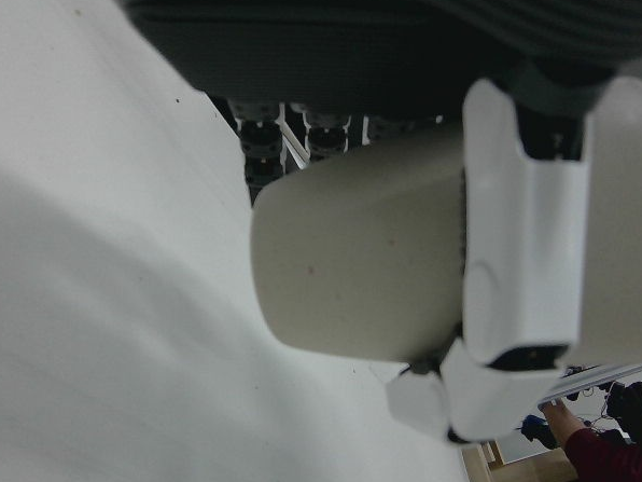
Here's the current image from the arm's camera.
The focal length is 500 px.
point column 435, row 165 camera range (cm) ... 10.2
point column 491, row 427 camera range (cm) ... 9.4
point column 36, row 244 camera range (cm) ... 23.6
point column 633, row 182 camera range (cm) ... 9.2
